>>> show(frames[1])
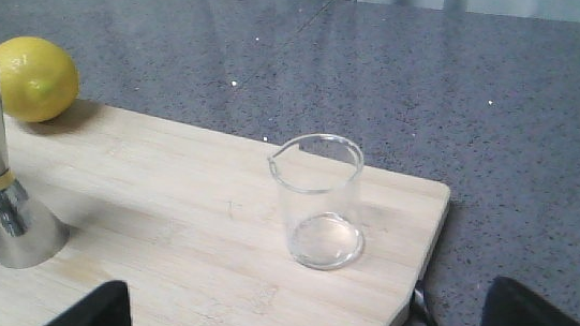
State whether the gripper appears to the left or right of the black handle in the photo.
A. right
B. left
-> B
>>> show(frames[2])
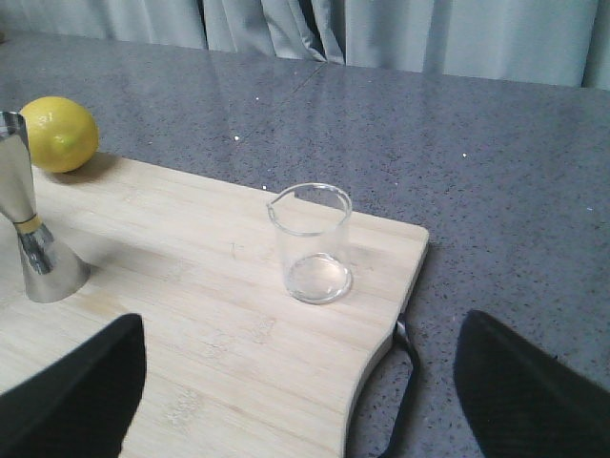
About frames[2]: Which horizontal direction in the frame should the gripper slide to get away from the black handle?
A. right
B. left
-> B
